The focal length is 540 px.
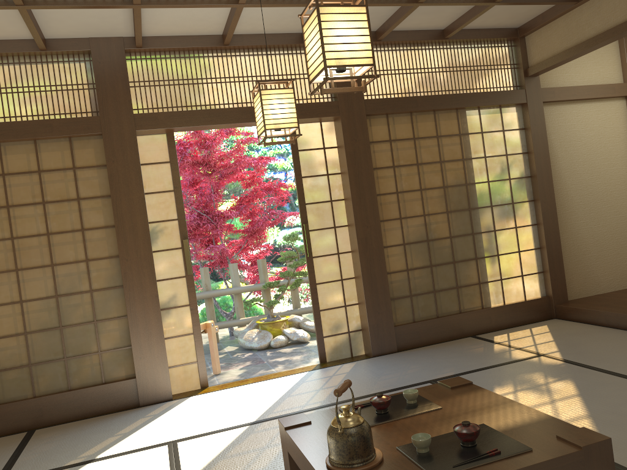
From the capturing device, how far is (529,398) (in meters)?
3.40

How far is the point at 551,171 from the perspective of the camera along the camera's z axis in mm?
5602

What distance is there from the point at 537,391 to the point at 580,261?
275cm

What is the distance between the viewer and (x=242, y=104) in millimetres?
4778

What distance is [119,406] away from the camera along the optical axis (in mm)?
4374

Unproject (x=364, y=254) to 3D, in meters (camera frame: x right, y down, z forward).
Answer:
(0.46, 0.18, 4.98)

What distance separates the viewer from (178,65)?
15.2ft

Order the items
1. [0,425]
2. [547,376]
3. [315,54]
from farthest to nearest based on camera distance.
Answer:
[0,425], [547,376], [315,54]

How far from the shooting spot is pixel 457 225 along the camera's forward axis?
5370 millimetres

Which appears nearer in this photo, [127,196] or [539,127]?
[127,196]

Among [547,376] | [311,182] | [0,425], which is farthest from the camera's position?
[311,182]

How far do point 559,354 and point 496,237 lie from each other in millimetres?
1550

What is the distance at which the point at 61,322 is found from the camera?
4313 millimetres

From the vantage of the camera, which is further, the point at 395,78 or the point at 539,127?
the point at 539,127

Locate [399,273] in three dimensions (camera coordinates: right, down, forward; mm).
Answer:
(819, 370, 5172)

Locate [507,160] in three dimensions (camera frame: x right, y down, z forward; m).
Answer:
(1.99, -0.77, 5.55)

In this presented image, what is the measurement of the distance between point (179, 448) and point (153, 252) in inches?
71.6

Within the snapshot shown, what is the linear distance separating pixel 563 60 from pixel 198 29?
333 cm

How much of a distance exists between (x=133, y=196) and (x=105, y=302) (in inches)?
34.9

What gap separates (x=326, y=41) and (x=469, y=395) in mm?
1747

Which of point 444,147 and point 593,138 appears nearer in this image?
point 444,147

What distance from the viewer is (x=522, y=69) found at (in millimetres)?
5543

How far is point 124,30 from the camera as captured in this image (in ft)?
14.1
